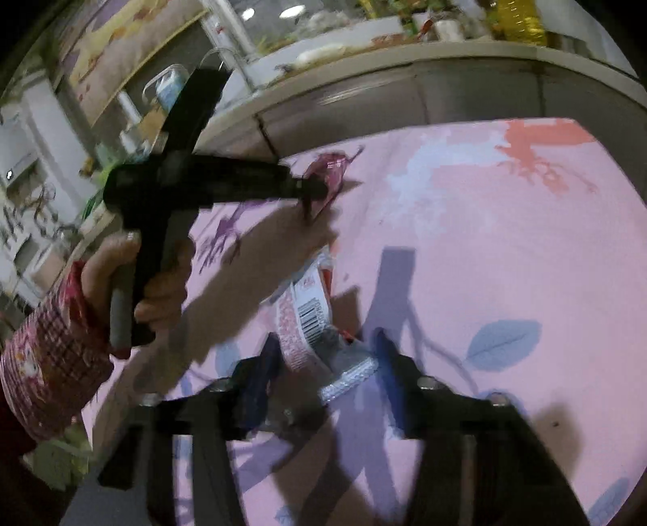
Please tell me the depth of the cloth near 485,242 as seen from the camera.
It's 0.134 meters away.
Now determine: the spot at pixel 318,177 or the spot at pixel 468,332, which is farther from the camera?
It's the spot at pixel 318,177.
i need the depth for the spot at pixel 425,139
That's 0.249 meters.
how much further back is the spot at pixel 176,376 compared to the spot at pixel 185,442
The gap is 0.048 meters.
What is the distance between the camera and the spot at pixel 464,284?
0.125 meters or so.
Tell me the distance from the viewpoint to the spot at pixel 381,179.
Depth: 0.224 meters.
Tell me the distance between the spot at pixel 318,177 and the cloth near 485,242.
I get 0.161 meters.
